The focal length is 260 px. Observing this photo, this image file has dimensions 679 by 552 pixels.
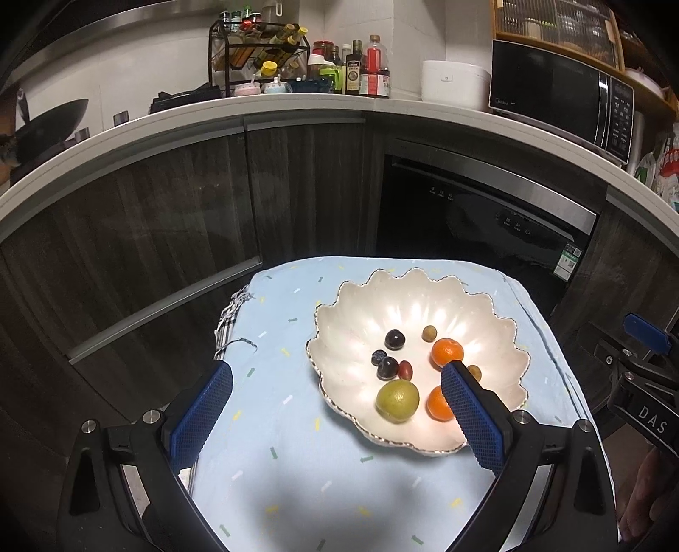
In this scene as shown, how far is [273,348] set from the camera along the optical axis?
1.166ft

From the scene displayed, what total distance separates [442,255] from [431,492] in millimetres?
608

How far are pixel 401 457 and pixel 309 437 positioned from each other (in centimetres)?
10.6

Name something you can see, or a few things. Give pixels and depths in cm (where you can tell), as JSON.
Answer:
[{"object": "green fruit", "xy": [397, 401], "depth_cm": 24.8}, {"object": "pale blue cloth", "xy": [288, 458], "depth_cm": 23.7}, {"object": "dark plum", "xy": [394, 339], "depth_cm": 34.4}, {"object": "scalloped bowl", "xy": [418, 318], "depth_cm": 38.8}, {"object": "small blue-black berry", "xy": [377, 356], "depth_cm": 32.8}, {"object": "bottle rack", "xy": [259, 55]}]

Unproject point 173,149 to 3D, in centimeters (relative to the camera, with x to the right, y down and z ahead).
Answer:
(-29.5, -25.7, 36.0)

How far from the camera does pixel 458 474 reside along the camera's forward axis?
0.698 feet

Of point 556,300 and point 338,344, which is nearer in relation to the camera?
point 338,344

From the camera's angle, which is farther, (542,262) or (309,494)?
(542,262)

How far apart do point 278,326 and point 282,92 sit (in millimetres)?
685

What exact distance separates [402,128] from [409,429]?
2.237 feet

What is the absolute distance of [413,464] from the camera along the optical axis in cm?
23.1

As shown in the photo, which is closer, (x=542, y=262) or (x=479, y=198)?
(x=542, y=262)

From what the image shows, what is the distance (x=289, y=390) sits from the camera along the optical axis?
1.006 feet

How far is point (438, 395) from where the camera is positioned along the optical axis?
0.262m

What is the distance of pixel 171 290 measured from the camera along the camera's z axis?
1.658 ft

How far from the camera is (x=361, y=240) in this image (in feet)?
2.875

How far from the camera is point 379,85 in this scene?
0.611 metres

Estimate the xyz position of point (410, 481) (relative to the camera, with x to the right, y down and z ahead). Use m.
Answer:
(0.081, 0.204, 0.215)
